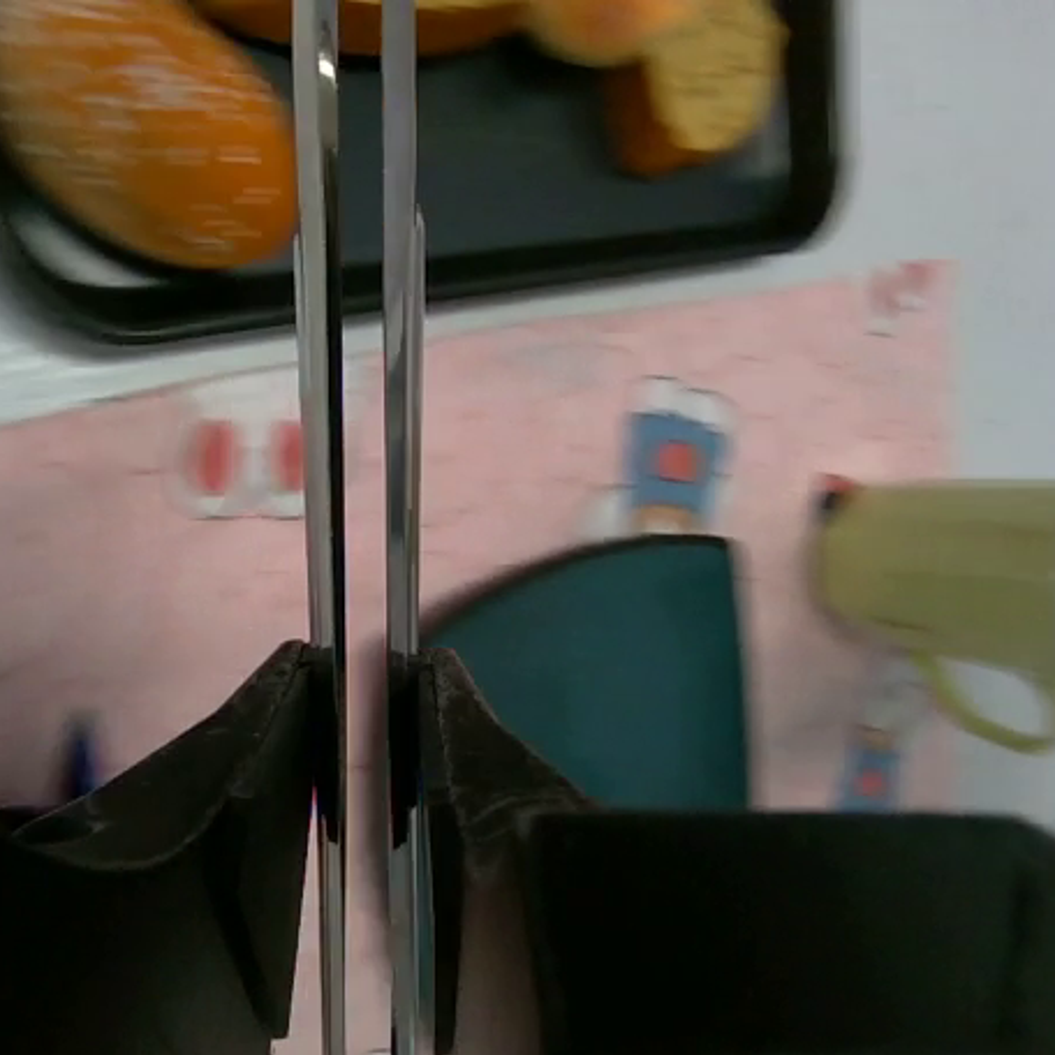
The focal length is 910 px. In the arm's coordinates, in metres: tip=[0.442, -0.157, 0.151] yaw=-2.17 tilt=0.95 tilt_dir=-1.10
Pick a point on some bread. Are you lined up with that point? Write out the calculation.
Bread: pixel (123, 105)
Where the gripper would land if lowered straight down: (132, 587)
Error right in the picture: about -0.013 m
Error up in the picture: about 0.115 m
Picture right, in the arm's axes = (cos(yaw), sin(yaw)) = (cos(-2.17), sin(-2.17)) = (-0.564, -0.826)
Picture up, in the arm's axes = (-sin(yaw), cos(yaw)) = (0.826, -0.564)
Move = error right * picture right + error up * picture up = -0.013 * (-0.564, -0.826) + 0.115 * (0.826, -0.564) = (0.102, -0.054) m
Target = tip + move = (0.442, -0.157) + (0.102, -0.054) = (0.544, -0.211) m
Distance to move = sqrt(0.102^2 + (-0.054)^2) = 0.115 m
Lined up (within 0.02 m)? 0.115 >= 0.02, so no
